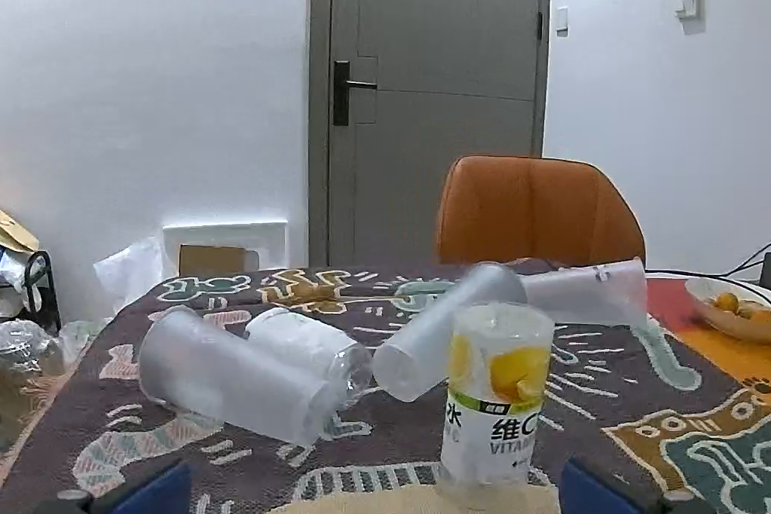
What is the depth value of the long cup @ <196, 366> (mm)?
Its depth is about 420 millimetres.
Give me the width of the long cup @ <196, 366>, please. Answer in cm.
I'd put it at 6.5 centimetres.
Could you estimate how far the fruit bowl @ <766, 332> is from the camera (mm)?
613 millimetres or so.
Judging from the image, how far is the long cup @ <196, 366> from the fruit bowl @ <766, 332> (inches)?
Somewhere around 26.9 inches.
